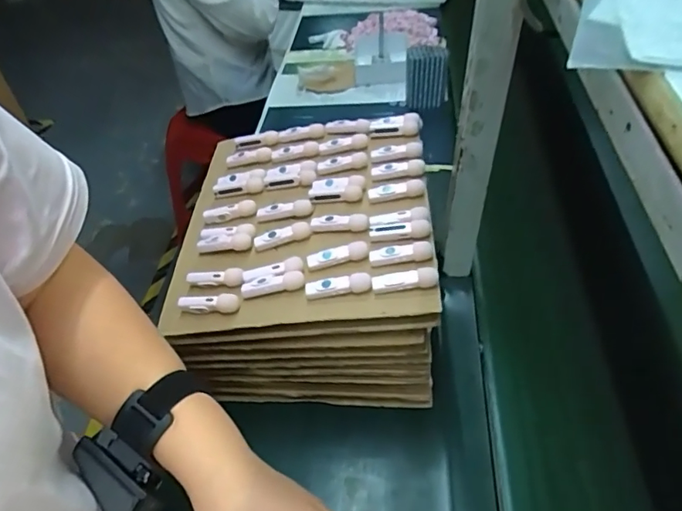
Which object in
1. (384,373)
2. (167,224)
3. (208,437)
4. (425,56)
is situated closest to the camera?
(208,437)

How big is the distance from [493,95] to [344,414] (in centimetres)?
42.6

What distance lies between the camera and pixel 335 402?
62.5 centimetres

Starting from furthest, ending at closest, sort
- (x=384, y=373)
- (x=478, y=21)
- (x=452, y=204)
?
1. (x=452, y=204)
2. (x=384, y=373)
3. (x=478, y=21)

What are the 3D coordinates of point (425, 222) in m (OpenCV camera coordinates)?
(0.090, -0.035, 0.542)

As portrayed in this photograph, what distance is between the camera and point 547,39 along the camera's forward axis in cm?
47.8

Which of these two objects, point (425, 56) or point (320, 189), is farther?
point (425, 56)

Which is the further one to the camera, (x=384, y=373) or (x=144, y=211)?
(x=144, y=211)

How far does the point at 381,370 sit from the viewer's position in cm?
56.0

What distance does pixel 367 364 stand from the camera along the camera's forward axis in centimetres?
55.6

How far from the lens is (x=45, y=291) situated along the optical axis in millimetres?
357

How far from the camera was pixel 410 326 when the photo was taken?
50.0cm

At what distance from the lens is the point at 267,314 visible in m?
0.522

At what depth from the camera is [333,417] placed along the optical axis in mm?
662

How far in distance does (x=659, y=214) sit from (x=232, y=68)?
131.3 cm

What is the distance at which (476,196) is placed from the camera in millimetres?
615

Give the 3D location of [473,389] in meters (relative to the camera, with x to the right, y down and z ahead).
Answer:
(0.164, 0.166, 0.632)

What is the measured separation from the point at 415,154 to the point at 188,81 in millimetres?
1015

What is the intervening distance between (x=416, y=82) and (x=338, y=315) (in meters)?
0.704

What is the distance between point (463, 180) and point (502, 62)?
15.0 cm

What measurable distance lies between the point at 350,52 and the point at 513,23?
85.1 centimetres

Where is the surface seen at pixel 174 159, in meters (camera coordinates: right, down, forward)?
(-0.539, -0.312, 1.649)

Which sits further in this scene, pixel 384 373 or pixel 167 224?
pixel 167 224
